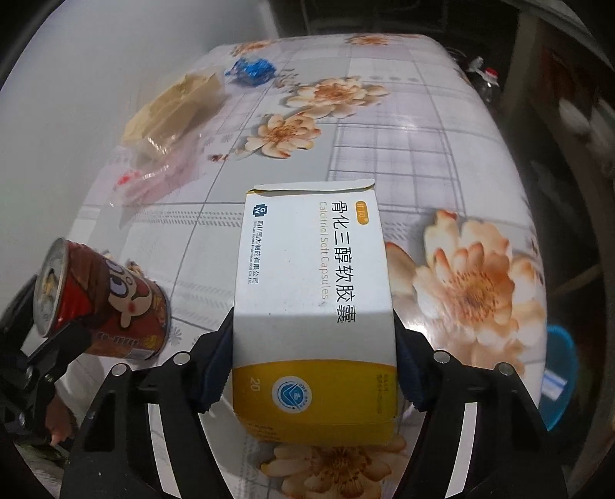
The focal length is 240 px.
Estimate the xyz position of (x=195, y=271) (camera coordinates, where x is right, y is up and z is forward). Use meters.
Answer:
(-0.088, -0.014, 0.157)

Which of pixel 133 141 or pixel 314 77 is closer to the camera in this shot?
pixel 133 141

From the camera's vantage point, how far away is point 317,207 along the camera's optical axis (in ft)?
0.355

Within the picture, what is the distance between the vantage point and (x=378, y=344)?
3.23 inches

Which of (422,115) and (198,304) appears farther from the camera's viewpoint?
(422,115)

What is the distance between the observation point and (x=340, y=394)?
0.074m

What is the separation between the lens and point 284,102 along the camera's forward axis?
0.229 m

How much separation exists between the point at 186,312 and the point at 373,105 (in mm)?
251

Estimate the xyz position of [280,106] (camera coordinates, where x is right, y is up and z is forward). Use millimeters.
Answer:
(-41, 163, 226)

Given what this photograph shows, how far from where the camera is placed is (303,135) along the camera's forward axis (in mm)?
196

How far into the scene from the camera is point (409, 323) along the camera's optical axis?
12.1 cm

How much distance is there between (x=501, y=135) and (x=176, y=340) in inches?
13.78

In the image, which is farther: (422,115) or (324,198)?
(422,115)

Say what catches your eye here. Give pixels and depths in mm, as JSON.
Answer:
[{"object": "box", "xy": [313, 292], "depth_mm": 92}]

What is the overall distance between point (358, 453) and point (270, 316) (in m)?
0.094

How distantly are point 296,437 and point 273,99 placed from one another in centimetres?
30.6

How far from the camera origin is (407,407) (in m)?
0.102

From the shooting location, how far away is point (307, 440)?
0.247 feet
